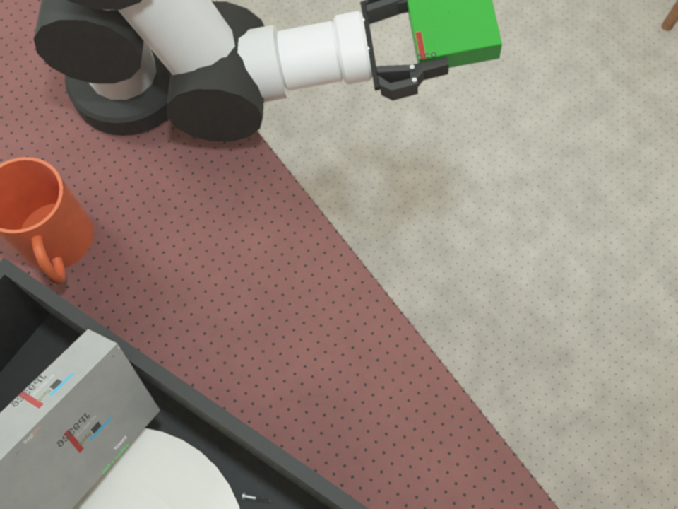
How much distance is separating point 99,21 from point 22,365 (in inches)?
13.83

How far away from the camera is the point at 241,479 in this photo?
698mm

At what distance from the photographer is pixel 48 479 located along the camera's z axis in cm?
57.4

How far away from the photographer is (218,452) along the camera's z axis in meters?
0.707

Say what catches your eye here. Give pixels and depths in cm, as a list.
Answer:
- bolt (254,498): 68.6 cm
- box (455,30): 74.6 cm

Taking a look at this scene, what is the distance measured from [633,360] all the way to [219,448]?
3.486 feet

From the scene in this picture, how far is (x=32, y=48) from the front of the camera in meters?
0.886

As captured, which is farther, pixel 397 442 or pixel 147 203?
pixel 147 203

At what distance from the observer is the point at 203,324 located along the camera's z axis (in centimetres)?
75.9

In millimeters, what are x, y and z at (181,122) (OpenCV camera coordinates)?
(-169, -142, 775)

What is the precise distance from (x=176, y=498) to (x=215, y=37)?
17.28 inches

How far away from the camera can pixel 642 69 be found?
176.0 centimetres

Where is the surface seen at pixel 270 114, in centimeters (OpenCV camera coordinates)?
(-16.2, -32.7, 169.3)

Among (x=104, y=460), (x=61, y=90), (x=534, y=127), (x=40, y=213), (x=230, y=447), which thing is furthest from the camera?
(x=534, y=127)

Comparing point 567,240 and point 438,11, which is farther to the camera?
point 567,240

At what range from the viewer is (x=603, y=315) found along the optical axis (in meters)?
1.522

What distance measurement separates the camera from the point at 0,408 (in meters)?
0.719

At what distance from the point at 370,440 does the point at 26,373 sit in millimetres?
355
